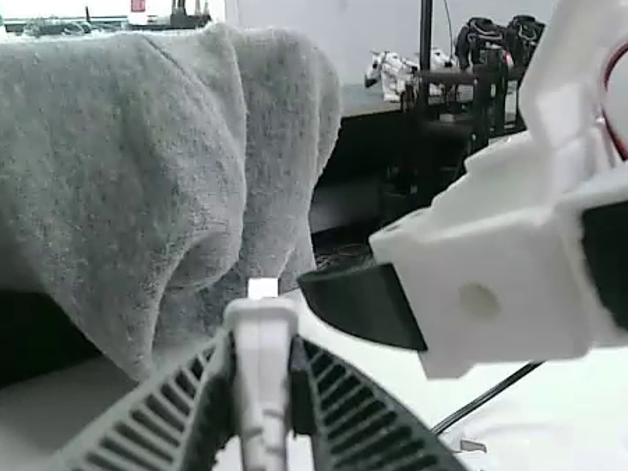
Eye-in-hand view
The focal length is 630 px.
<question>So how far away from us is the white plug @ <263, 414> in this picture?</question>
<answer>The camera is 4.5 in from the white plug @ <263, 414>.</answer>
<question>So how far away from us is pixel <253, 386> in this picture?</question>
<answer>The camera is 4.6 in from pixel <253, 386>.</answer>
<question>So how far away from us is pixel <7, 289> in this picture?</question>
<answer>The camera is 15.8 in from pixel <7, 289>.</answer>
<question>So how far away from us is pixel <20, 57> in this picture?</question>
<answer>The camera is 14.2 in from pixel <20, 57>.</answer>
